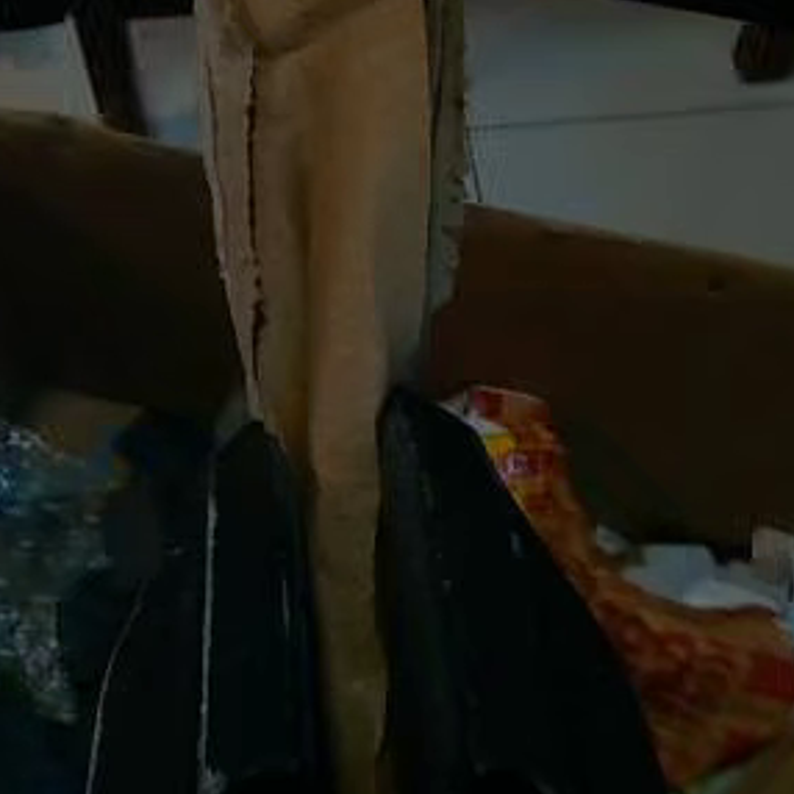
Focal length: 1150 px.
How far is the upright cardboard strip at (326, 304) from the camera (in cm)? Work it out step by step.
Physical size ≈ 2.2 cm
Edge pixels: (233, 311), (446, 296)
Apparent size = √((446 - 233)² + (311 - 296)²) = 214 px
Distance from the camera = focal length × physical size / apparent size = 1150 × 2.2 / 214 = 11.8 cm
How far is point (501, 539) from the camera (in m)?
0.081
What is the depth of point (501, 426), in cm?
36.7
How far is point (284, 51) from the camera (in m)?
0.127
